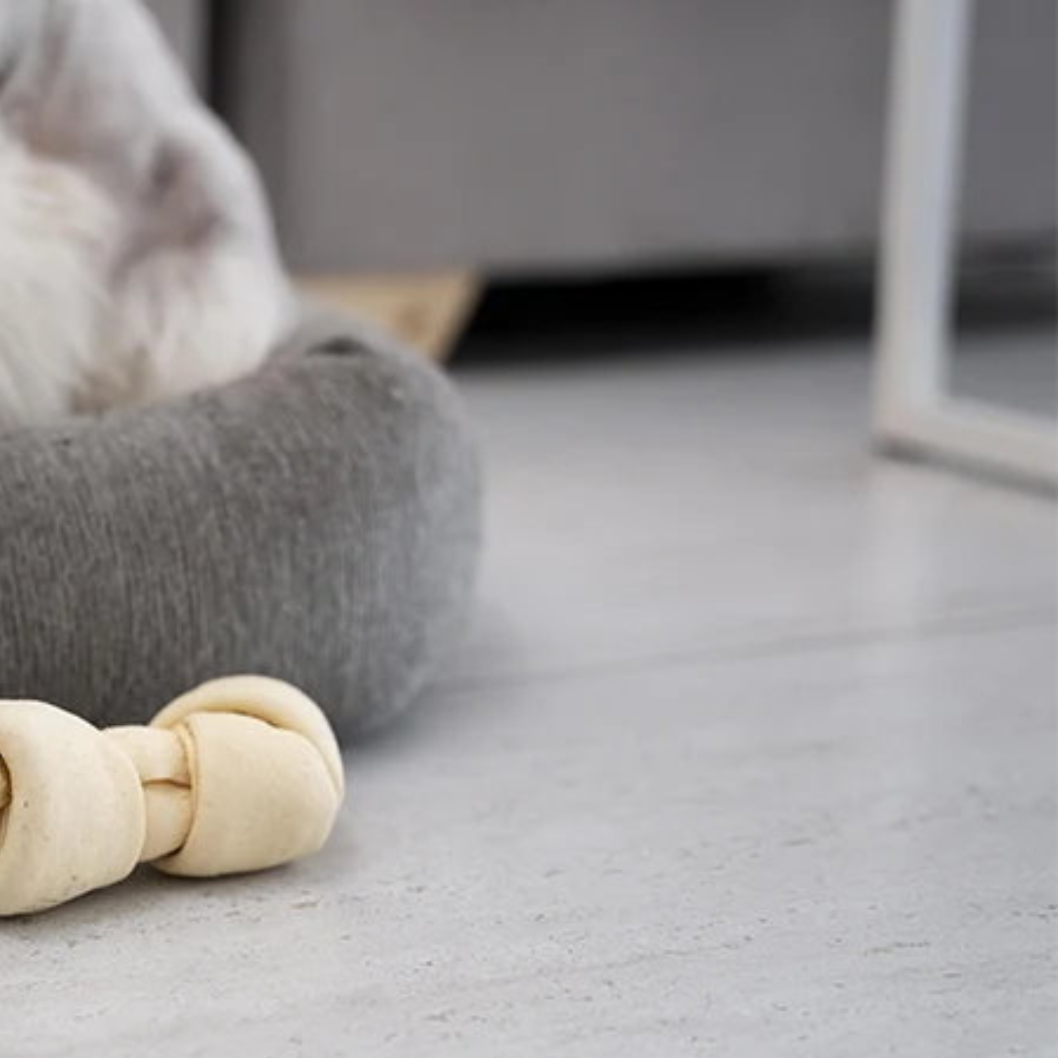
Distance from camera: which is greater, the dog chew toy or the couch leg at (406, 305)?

couch leg

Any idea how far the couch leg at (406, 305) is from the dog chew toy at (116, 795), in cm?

72.0

